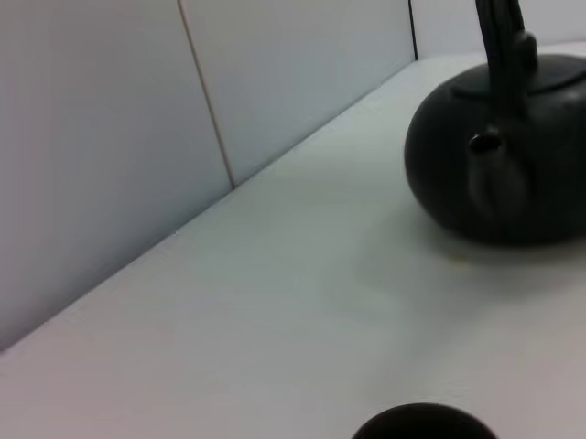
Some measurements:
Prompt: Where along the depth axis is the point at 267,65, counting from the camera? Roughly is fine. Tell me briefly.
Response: 0.52 metres.

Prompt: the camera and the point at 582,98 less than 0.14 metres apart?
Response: No.

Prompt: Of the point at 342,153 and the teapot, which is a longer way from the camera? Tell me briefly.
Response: The point at 342,153, it's more distant.

